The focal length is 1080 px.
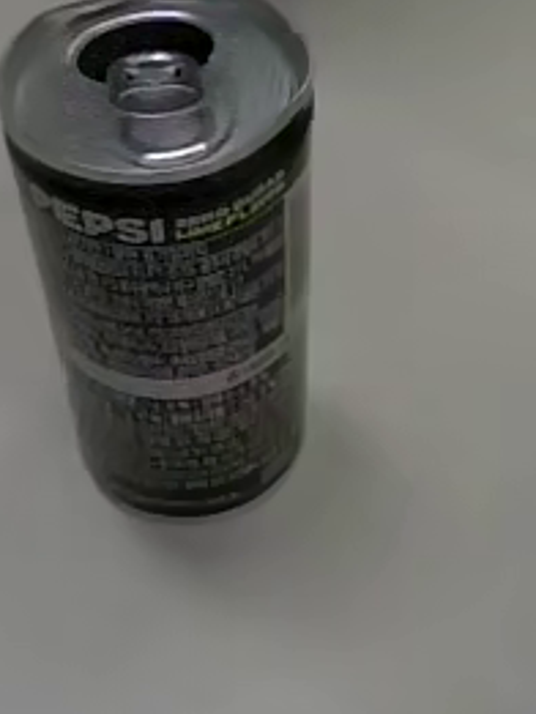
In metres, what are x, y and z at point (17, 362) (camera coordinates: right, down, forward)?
(-0.060, 0.001, 0.258)

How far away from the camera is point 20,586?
0.724 feet

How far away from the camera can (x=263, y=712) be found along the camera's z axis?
20.7 cm

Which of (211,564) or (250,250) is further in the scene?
(211,564)

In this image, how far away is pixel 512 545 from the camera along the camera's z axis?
0.761 ft

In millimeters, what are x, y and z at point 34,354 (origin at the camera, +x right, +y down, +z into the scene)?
(-57, -1, 260)

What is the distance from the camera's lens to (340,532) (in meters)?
0.23

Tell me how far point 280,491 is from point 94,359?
0.06 meters

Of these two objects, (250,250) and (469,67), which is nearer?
(250,250)

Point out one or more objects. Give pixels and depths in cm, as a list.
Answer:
- can (159, 236): 16.3 cm

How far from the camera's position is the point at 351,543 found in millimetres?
231

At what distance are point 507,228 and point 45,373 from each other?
12.7cm

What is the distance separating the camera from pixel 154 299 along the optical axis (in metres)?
0.17

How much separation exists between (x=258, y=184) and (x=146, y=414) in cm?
5.7

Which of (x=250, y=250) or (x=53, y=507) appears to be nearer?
(x=250, y=250)

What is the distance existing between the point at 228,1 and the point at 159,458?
8.8 centimetres

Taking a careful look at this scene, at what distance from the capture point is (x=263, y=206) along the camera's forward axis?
0.554 ft

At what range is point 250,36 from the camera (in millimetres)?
174
